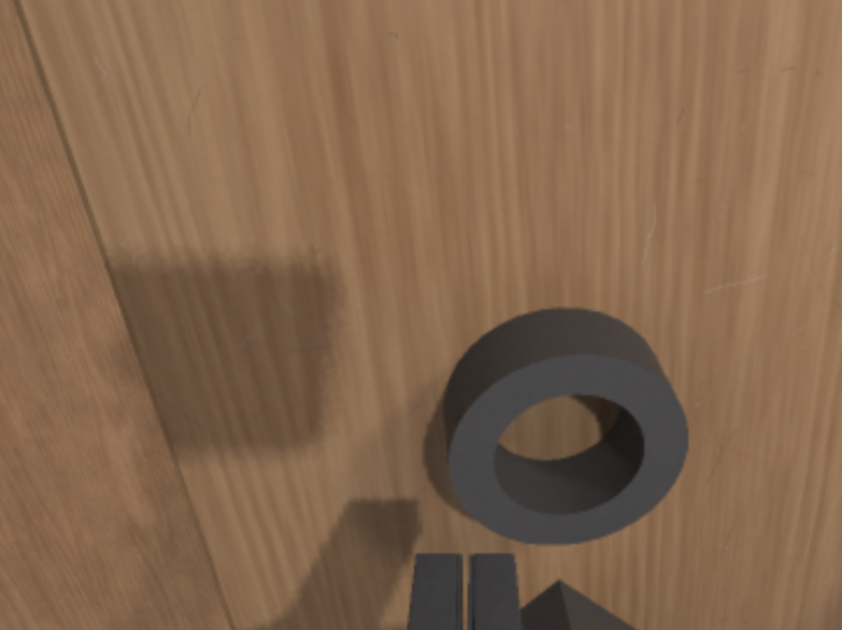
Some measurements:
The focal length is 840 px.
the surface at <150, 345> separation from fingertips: 8.4 cm
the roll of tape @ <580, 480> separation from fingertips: 6.0 cm
